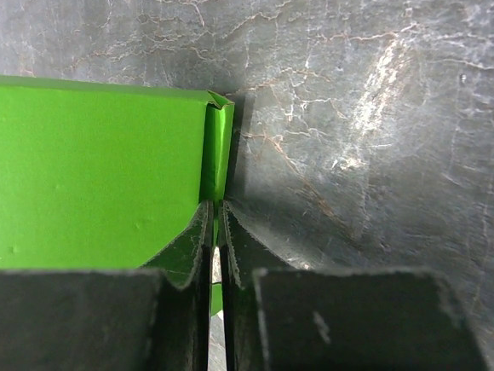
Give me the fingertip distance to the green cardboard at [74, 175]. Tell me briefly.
Approximately 6.0 cm.
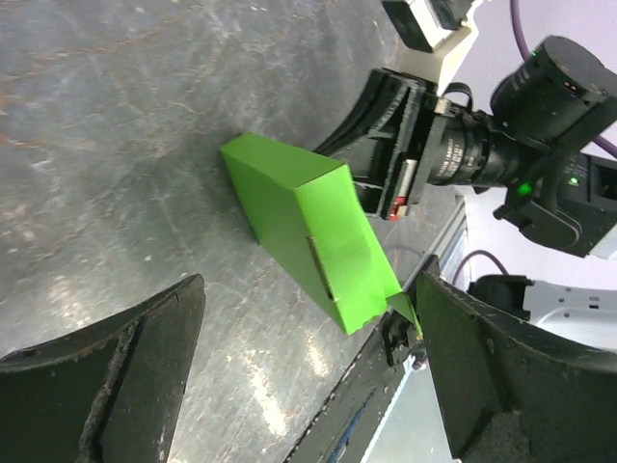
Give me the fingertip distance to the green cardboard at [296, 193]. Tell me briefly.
Approximately 3.5 cm.
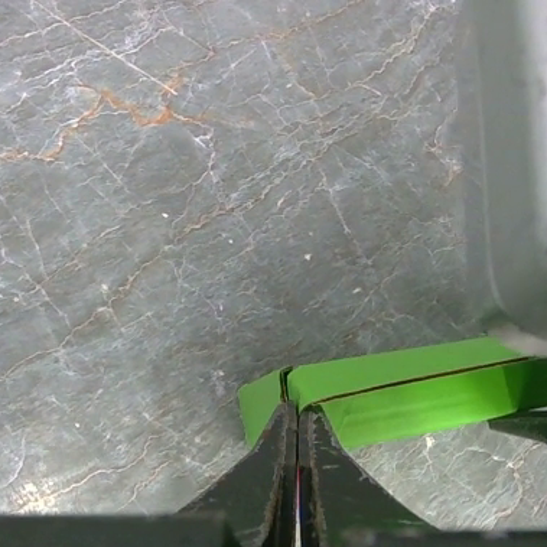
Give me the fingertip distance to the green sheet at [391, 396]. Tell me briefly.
Approximately 2.9 cm.
